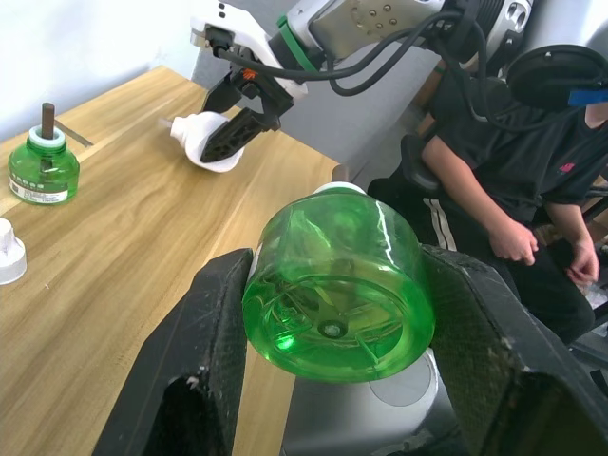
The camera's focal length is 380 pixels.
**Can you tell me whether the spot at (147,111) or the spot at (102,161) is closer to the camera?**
the spot at (102,161)

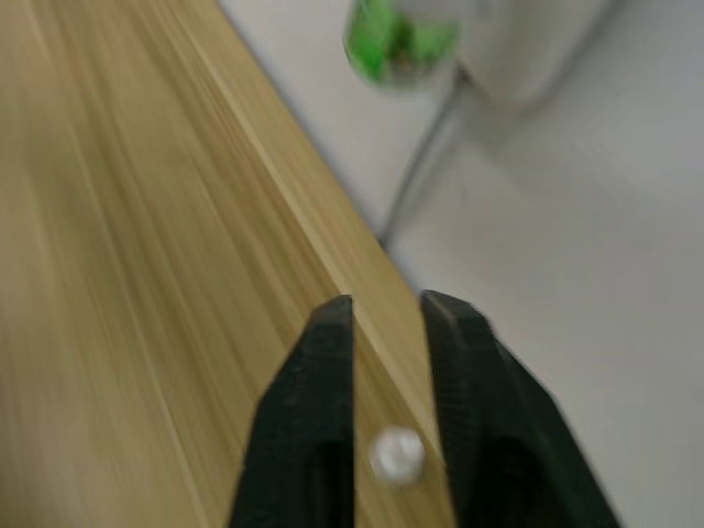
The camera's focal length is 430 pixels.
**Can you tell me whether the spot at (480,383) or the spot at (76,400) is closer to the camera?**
the spot at (480,383)

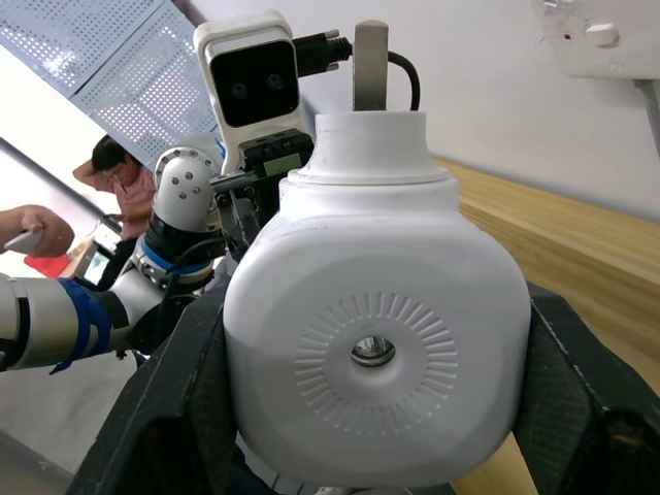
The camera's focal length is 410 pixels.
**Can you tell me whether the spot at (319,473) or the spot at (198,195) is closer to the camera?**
the spot at (319,473)

